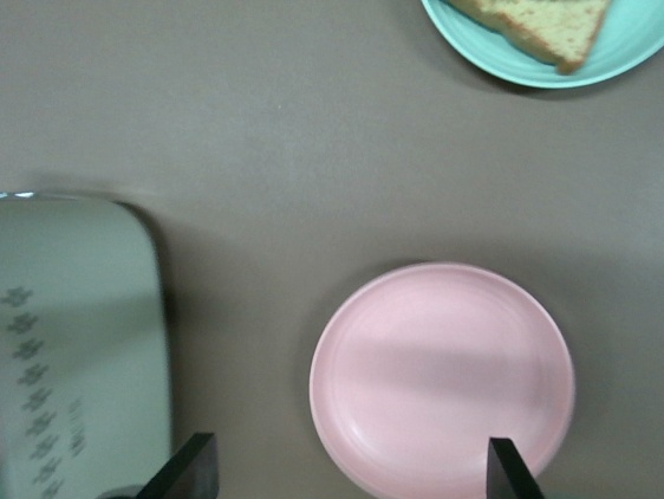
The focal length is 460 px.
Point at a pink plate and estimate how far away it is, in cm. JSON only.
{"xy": [444, 383], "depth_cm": 36.7}
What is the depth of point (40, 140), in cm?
34.4
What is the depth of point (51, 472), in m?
0.240
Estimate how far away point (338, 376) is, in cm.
36.6
